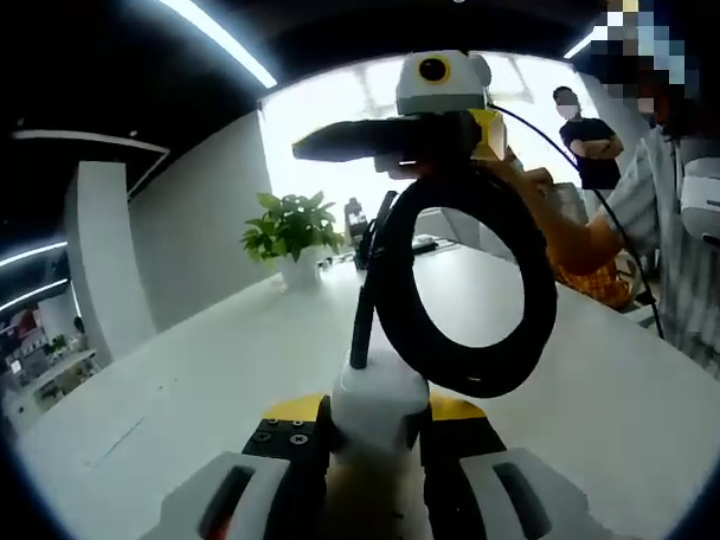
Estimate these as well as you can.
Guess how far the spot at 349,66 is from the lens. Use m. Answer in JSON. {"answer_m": 1.96}
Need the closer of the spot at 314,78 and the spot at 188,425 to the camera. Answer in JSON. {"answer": "spot at 188,425"}
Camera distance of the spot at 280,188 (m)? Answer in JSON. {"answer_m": 2.26}
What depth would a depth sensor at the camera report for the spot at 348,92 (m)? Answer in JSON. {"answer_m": 2.03}
